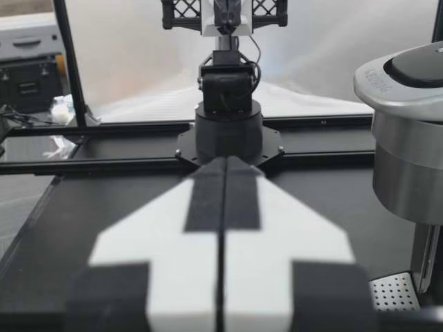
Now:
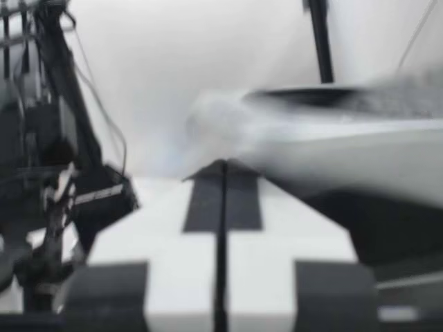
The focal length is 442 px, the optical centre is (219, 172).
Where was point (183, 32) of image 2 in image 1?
out of view
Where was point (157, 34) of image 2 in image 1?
out of view
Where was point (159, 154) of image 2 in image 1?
[271, 55]
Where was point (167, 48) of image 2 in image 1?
out of view
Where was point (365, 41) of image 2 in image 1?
out of view
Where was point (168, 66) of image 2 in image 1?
out of view
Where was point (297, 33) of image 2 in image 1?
out of view
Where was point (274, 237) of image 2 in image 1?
on the gripper
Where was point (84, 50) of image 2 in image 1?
out of view
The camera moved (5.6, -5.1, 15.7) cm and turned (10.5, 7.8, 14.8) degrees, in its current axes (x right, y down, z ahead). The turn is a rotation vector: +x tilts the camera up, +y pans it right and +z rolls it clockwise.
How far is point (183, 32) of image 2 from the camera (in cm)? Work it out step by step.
In image 1: out of view, so can't triangulate
Depth ≈ 80.8 cm
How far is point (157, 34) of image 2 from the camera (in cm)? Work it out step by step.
In image 1: out of view, so can't triangulate
Depth ≈ 82.2 cm
